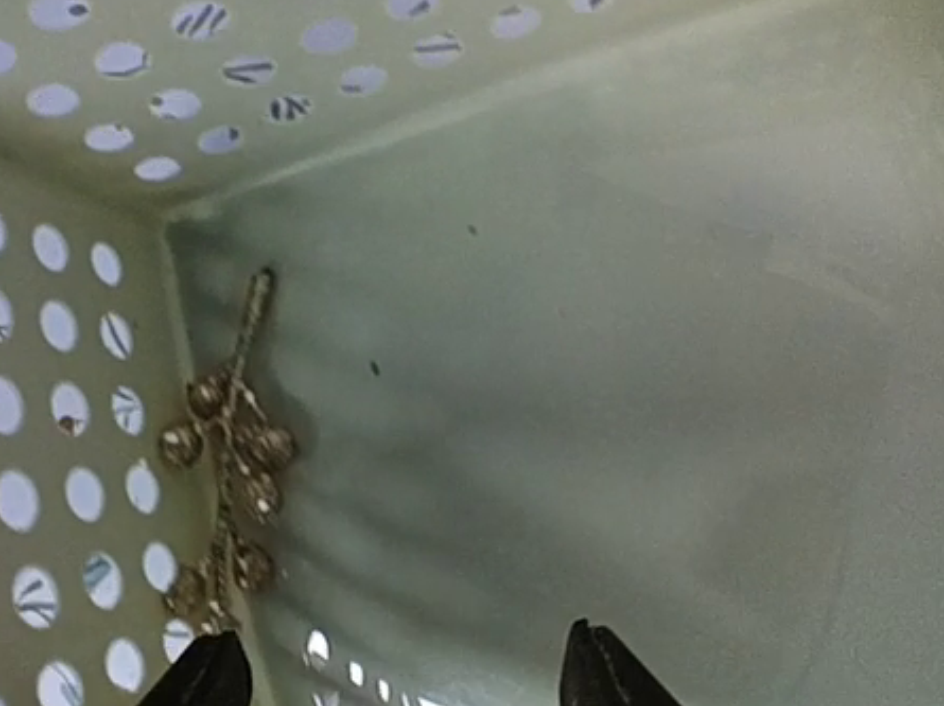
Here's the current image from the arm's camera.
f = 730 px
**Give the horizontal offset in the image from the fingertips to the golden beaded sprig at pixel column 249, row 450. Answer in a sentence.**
The TCP must translate sideways to align with the golden beaded sprig at pixel column 249, row 450, by 3.0 cm left.

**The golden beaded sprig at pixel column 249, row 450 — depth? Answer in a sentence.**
The golden beaded sprig at pixel column 249, row 450 appears at a camera distance of 14.1 cm.

